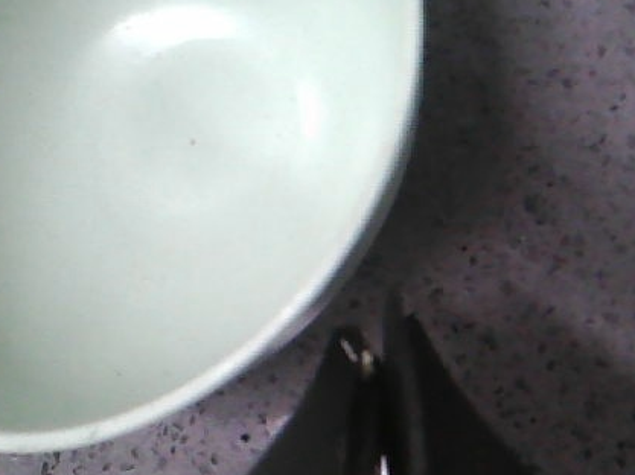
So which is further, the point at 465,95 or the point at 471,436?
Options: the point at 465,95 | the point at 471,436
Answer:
the point at 465,95
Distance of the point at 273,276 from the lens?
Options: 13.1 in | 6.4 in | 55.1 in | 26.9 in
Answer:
6.4 in
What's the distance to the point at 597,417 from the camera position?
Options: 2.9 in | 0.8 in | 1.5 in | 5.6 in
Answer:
5.6 in
